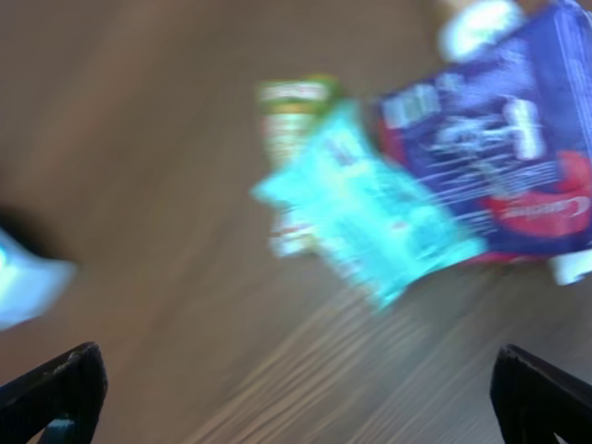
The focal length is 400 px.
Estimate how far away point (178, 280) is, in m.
0.390
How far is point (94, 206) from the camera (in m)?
0.432
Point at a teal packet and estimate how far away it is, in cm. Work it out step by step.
Pixel: (391, 236)
Edges: (305, 149), (429, 273)
Apparent span = sqrt((429 - 305)**2 + (273 - 149)**2) = 175 px
Real span ~ 11.4 cm
Distance from the camera = focal length * real span / apparent span = 400 * 11.4 / 175 = 26.1 cm
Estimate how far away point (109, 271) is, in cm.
42.0
